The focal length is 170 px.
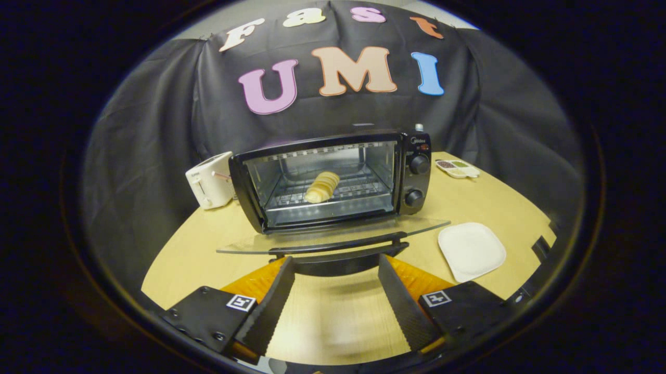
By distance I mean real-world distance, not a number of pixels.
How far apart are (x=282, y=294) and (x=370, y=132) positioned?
28.1 centimetres

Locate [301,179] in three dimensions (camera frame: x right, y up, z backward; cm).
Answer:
(-9.9, 4.4, -46.6)

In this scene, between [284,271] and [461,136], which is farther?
[461,136]

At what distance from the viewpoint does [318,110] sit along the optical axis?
0.669 m

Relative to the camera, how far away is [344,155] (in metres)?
0.467

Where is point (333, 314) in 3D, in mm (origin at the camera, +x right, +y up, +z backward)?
(-5, -197, -183)

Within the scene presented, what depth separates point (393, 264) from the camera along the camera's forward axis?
12.1 cm

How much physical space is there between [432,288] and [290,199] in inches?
13.20

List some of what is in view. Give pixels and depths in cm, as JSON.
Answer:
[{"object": "white toaster", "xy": [210, 180], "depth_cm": 42.7}, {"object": "round wooden table", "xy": [197, 249], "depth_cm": 31.5}, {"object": "black toaster oven", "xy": [333, 179], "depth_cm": 34.1}, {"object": "white square plate", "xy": [471, 250], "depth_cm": 22.3}, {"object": "small divided dish", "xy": [458, 168], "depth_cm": 53.8}]

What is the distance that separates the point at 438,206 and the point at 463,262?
200 millimetres

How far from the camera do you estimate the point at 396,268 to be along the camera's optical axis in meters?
0.113

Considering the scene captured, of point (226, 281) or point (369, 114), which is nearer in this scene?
point (226, 281)

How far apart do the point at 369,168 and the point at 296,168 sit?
199 mm

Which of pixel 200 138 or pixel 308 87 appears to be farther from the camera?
pixel 200 138

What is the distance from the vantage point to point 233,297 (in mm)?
62

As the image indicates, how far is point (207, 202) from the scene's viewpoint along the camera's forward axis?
461 millimetres

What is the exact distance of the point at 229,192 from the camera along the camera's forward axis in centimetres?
49.8

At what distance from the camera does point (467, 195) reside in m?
0.393
